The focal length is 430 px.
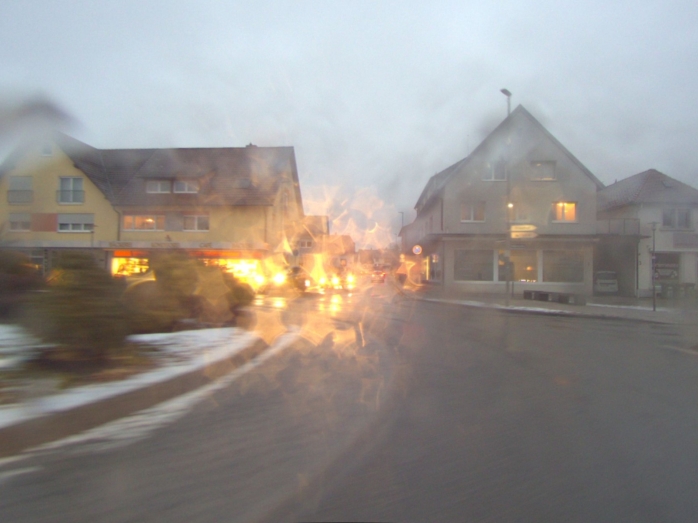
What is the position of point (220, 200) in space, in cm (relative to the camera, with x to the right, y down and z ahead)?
(-958, -437, 3202)

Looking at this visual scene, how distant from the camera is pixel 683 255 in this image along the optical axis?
98.3 ft

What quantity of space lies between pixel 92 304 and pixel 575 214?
102ft

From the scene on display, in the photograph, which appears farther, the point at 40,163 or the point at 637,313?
the point at 40,163

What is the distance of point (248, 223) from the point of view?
32.3 m

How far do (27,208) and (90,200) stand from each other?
16.8ft

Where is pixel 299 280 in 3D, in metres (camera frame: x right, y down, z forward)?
(-2.73, 0.97, 23.50)

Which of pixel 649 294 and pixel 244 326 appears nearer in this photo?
pixel 244 326

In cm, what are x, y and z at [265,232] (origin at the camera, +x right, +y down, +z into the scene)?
(-631, -208, 3221)

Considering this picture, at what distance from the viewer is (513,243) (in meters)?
17.2

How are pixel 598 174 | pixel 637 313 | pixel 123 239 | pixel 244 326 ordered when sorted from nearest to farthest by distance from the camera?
pixel 244 326
pixel 637 313
pixel 598 174
pixel 123 239

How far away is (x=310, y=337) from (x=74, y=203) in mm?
33370

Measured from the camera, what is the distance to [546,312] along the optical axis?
14879mm

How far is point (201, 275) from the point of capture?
27.7ft

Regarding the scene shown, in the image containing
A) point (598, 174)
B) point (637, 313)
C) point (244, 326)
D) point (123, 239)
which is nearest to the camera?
point (244, 326)

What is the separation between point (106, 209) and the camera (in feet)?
109

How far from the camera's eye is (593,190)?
29.4 m

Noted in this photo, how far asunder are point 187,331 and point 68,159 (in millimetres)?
34022

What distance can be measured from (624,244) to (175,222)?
33079 mm

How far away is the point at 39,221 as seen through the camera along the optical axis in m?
33.7

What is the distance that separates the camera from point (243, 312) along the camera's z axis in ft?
30.5

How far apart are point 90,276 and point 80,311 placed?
1.44 ft

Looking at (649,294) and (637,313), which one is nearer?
(637,313)
